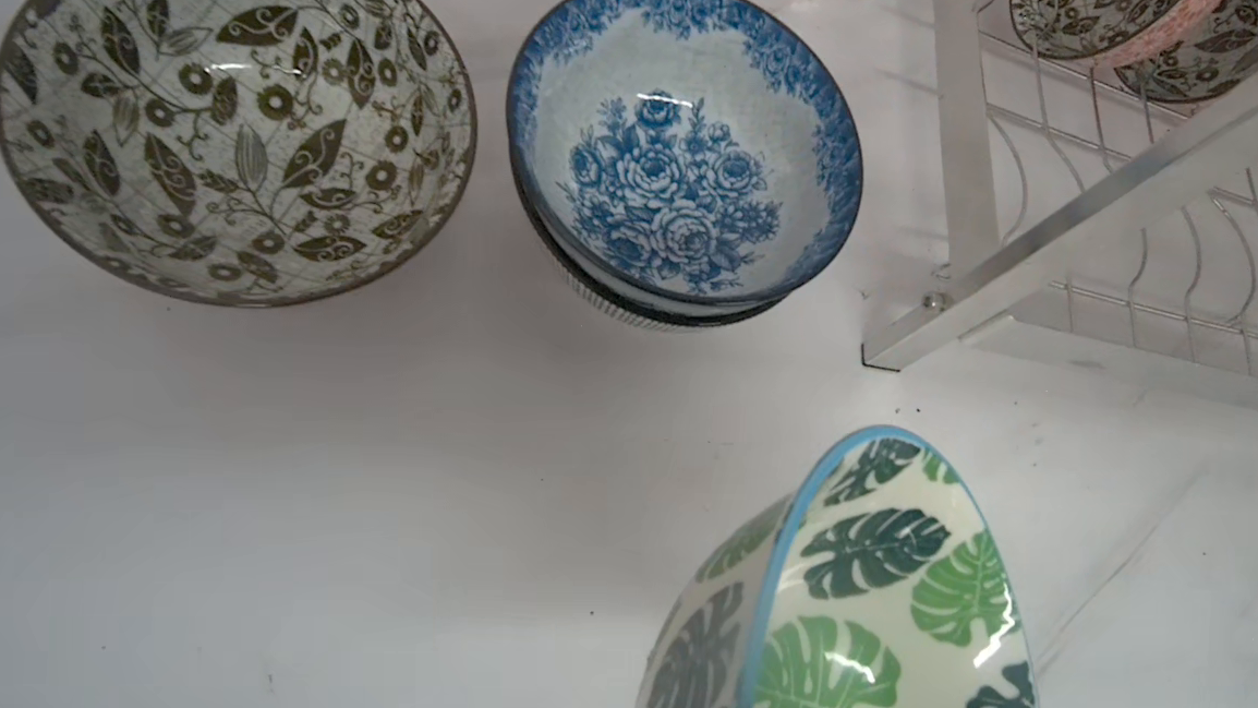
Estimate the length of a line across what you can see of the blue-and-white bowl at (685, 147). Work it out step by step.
Real span: about 11.7 cm
Edge pixels: (520, 52), (848, 231)
Span in the image = sqrt((848 - 520)^2 + (231 - 52)^2) = 374 px
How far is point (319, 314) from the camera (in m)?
0.247
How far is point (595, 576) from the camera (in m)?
0.257
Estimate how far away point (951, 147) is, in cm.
32.0
